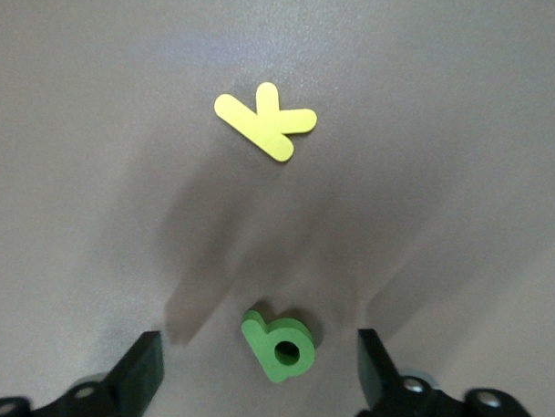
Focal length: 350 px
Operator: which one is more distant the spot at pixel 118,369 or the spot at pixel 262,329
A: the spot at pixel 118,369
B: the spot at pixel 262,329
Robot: B
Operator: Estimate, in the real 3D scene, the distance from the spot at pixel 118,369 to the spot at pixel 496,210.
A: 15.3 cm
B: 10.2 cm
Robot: A
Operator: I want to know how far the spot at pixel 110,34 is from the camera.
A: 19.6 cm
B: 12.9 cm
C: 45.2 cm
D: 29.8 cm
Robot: B
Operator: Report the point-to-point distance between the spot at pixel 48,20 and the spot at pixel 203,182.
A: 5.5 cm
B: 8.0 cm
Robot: B
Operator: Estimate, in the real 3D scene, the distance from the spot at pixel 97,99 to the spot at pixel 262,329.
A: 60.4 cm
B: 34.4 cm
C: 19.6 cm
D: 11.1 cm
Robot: D
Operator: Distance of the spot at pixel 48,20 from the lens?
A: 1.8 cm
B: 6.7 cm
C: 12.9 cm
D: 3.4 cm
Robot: C
